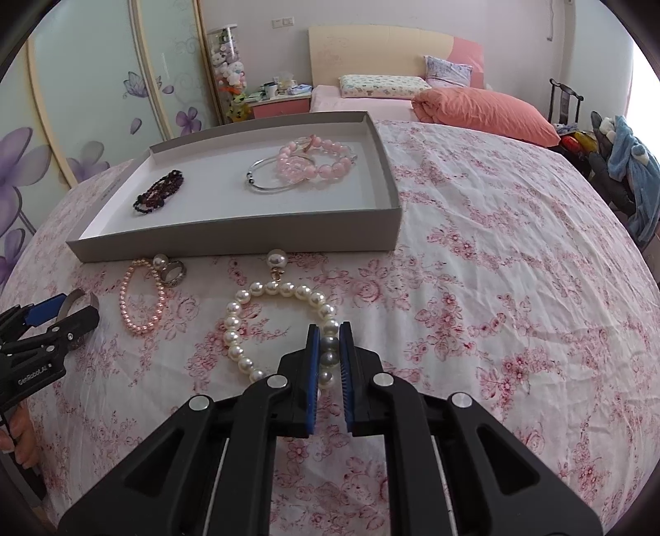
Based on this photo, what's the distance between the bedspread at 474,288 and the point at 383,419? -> 11.2 centimeters
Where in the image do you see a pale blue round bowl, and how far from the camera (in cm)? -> The camera can't see the pale blue round bowl from here.
